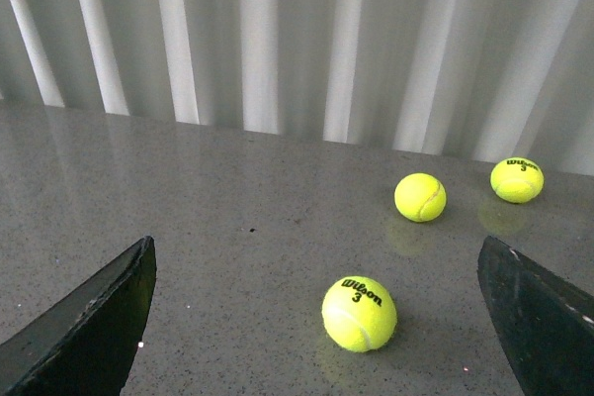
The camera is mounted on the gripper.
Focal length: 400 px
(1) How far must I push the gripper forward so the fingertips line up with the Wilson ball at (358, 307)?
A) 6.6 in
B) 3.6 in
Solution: A)
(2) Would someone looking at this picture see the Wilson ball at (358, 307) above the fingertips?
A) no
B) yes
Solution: A)
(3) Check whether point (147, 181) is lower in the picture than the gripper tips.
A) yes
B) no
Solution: B)
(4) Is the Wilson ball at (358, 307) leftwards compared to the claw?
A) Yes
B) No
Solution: B)
